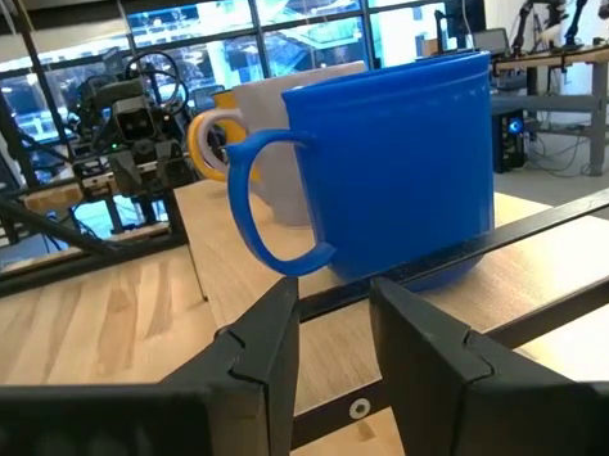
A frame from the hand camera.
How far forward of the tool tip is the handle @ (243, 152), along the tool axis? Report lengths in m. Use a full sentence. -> Along where the gripper points, the separation between its tips and the handle @ (243, 152) is 0.054 m.
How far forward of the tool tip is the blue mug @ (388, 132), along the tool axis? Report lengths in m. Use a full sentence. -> Along where the gripper points, the separation between its tips and the blue mug @ (388, 132) is 0.065 m.
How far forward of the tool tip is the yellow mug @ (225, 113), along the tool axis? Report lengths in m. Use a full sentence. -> Along where the gripper points, the separation between its tips and the yellow mug @ (225, 113) is 0.282 m.
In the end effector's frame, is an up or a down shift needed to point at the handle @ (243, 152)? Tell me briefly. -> Move the gripper up.
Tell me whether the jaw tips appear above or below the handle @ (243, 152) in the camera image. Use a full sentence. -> In the camera image, the jaw tips are below the handle @ (243, 152).
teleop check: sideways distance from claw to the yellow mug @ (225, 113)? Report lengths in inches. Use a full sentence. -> The lateral move that lines the hand up with the yellow mug @ (225, 113) is 3.2 in left.
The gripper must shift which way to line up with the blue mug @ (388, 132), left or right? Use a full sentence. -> Aligning the TCP with the blue mug @ (388, 132) requires a shift to the right.
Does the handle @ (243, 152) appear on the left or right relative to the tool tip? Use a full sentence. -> To grasp the handle @ (243, 152), the jaws have to slide left.
